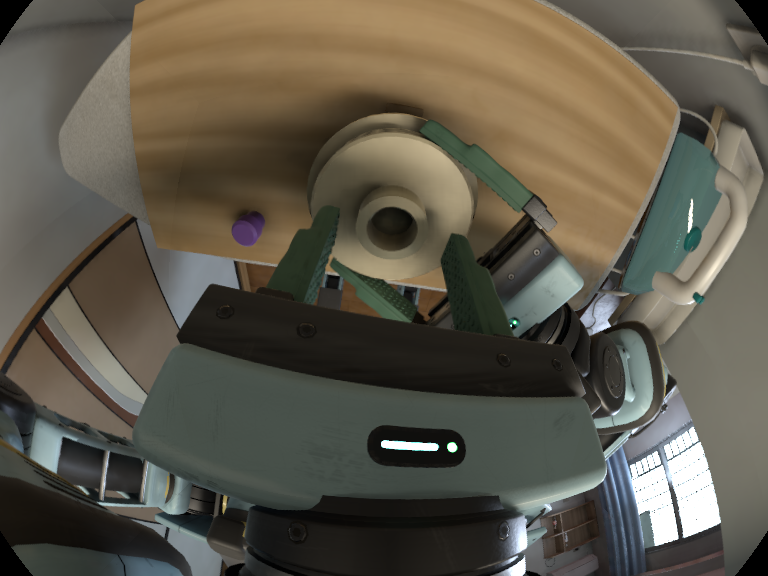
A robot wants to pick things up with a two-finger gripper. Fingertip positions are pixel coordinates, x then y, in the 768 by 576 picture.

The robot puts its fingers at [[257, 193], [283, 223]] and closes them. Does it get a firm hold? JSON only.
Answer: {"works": false, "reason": "slips"}

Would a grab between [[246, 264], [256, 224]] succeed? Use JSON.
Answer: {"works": false, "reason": "finger_hits_object"}

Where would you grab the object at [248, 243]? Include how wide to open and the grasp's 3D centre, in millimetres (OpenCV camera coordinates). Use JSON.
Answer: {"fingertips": [[237, 206], [270, 237]], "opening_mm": 53, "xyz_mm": [-145, -74, 276]}

